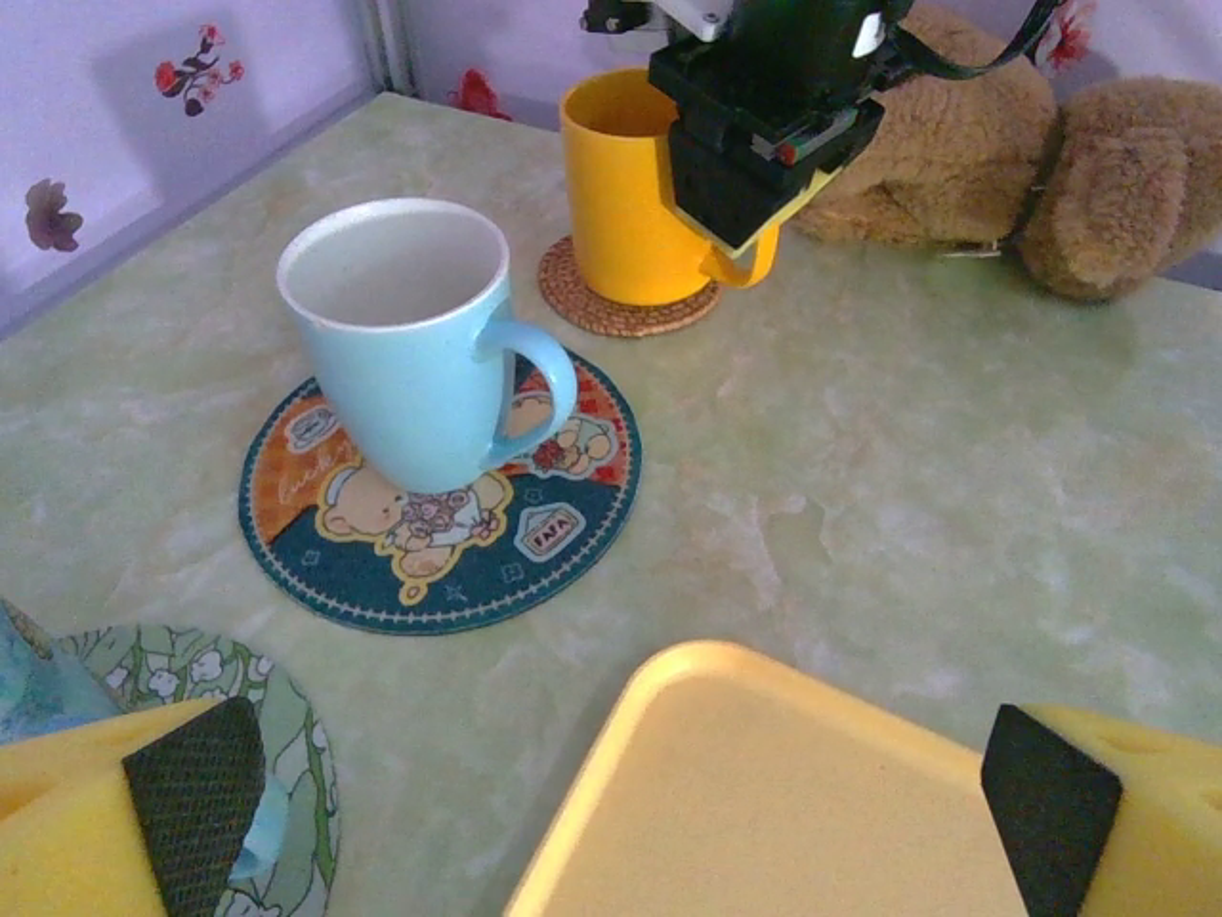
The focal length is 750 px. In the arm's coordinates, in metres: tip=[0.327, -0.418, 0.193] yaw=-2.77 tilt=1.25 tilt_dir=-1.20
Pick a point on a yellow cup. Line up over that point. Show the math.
Yellow cup: at (642, 256)
Spot straight below the gripper: below the picture
Gap right in the picture: about 0.008 m
Gap up in the picture: about 0.283 m
Picture right, in the arm's axes = (cos(yaw), sin(yaw)) = (cos(-2.77), sin(-2.77)) = (-0.932, -0.363)
Picture up, in the arm's axes = (-sin(yaw), cos(yaw)) = (0.363, -0.932)
Move = gap right * picture right + gap up * picture up = 0.008 * (-0.932, -0.363) + 0.283 * (0.363, -0.932) = (0.095, -0.267) m
Goal = tip + move = (0.327, -0.418) + (0.095, -0.267) = (0.422, -0.685) m
Distance to move = sqrt(0.095^2 + (-0.267)^2) = 0.283 m
Lined up already (within 0.02 m)? 0.283 >= 0.02, so no
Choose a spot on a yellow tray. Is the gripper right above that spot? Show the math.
Yellow tray: at (739, 788)
Spot straight below the gripper: below the picture
Gap right in the picture: about 0.041 m
Gap up in the picture: about 0.046 m
Picture right, in the arm's axes = (cos(yaw), sin(yaw)) = (cos(-2.77), sin(-2.77)) = (-0.932, -0.363)
Picture up, in the arm's axes = (-sin(yaw), cos(yaw)) = (0.363, -0.932)
Move = gap right * picture right + gap up * picture up = 0.041 * (-0.932, -0.363) + 0.046 * (0.363, -0.932) = (-0.022, -0.058) m
Goal = tip + move = (0.327, -0.418) + (-0.022, -0.058) = (0.305, -0.476) m
Distance to move = sqrt((-0.022)^2 + (-0.058)^2) = 0.062 m
Lined up (within 0.02 m)? 0.062 >= 0.02, so no
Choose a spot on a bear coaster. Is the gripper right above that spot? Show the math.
Bear coaster: at (384, 558)
Spot straight below the gripper: below the picture
Gap right in the picture: about -0.098 m
Gap up in the picture: about 0.136 m
Picture right, in the arm's axes = (cos(yaw), sin(yaw)) = (cos(-2.77), sin(-2.77)) = (-0.932, -0.363)
Picture up, in the arm's axes = (-sin(yaw), cos(yaw)) = (0.363, -0.932)
Move = gap right * picture right + gap up * picture up = -0.098 * (-0.932, -0.363) + 0.136 * (0.363, -0.932) = (0.141, -0.091) m
Goal = tip + move = (0.327, -0.418) + (0.141, -0.091) = (0.468, -0.509) m
Distance to move = sqrt(0.141^2 + (-0.091)^2) = 0.168 m
Lined up (within 0.02 m)? 0.168 >= 0.02, so no
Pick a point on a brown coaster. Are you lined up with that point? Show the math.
Brown coaster: at (562, 285)
Spot straight below the gripper: below the picture
Gap right in the picture: about -0.036 m
Gap up in the picture: about 0.321 m
Picture right, in the arm's axes = (cos(yaw), sin(yaw)) = (cos(-2.77), sin(-2.77)) = (-0.932, -0.363)
Picture up, in the arm's axes = (-sin(yaw), cos(yaw)) = (0.363, -0.932)
Move = gap right * picture right + gap up * picture up = -0.036 * (-0.932, -0.363) + 0.321 * (0.363, -0.932) = (0.150, -0.286) m
Goal = tip + move = (0.327, -0.418) + (0.150, -0.286) = (0.477, -0.704) m
Distance to move = sqrt(0.150^2 + (-0.286)^2) = 0.323 m
Lined up (within 0.02 m)? 0.323 >= 0.02, so no
